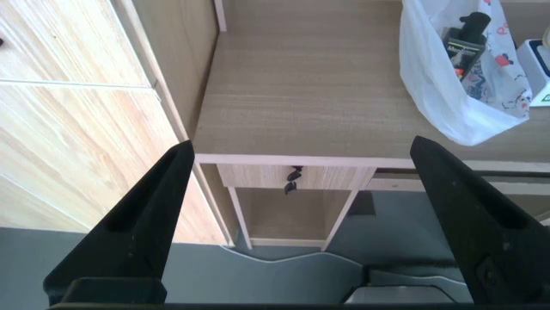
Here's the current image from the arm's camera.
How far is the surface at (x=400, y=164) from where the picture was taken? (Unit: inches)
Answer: Approx. 18.0 in
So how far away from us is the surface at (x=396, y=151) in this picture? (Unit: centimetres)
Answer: Approx. 45.7 cm
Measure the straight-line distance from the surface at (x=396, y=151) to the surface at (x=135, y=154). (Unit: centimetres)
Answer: Approx. 45.7 cm
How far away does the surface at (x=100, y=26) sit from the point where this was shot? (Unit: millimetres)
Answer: Approx. 299 mm
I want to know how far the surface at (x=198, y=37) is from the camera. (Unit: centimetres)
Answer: Approx. 50.8 cm
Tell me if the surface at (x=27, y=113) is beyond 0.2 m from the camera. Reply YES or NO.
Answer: YES
